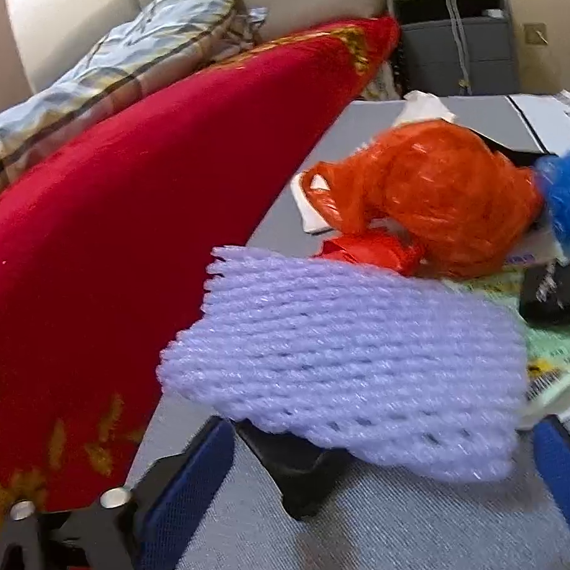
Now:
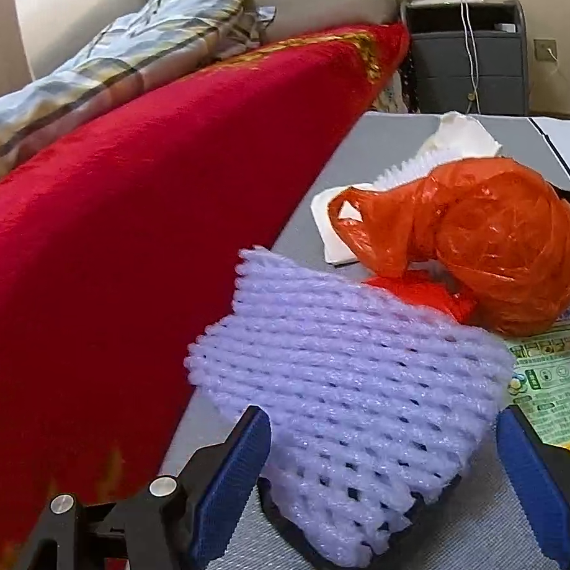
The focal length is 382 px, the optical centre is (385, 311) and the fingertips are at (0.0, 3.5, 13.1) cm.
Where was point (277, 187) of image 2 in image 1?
[264, 173]
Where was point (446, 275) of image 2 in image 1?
[402, 230]
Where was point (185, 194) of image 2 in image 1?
[179, 181]
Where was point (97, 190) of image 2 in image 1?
[102, 181]
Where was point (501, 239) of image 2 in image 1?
[430, 186]
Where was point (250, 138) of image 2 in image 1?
[237, 130]
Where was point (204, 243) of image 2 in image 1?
[197, 225]
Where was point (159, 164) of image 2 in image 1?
[154, 158]
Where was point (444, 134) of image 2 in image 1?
[410, 112]
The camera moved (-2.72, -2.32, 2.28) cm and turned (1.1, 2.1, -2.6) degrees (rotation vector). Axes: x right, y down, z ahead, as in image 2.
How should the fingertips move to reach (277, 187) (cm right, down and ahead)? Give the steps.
In image 1: (264, 173)
Lens distortion: too large to triangulate
Depth ~ 29.2 cm
Right of the camera ~ -8.8 cm
Down from the camera ~ -10.2 cm
Offset = (right, down, depth) - fingertips = (-8.8, -10.2, 29.2) - (0.0, 3.5, 13.1) = (-8.8, -13.7, 16.1) cm
Between the fingers? no
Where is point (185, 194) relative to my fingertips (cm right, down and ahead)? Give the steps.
In image 1: (179, 181)
Lens distortion: too large to triangulate
Depth ~ 20.1 cm
Right of the camera ~ -12.1 cm
Down from the camera ~ -7.1 cm
Offset = (right, down, depth) - fingertips = (-12.1, -7.1, 20.1) - (0.0, 3.5, 13.1) = (-12.1, -10.6, 7.0) cm
Between the fingers? no
